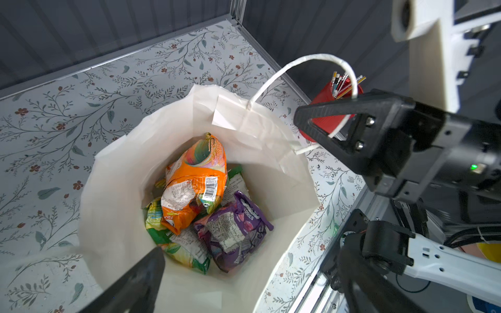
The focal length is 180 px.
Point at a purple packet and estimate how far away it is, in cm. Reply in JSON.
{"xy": [232, 230], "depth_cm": 24.2}
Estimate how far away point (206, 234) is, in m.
0.27
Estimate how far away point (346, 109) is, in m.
0.15
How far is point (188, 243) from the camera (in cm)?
25.8
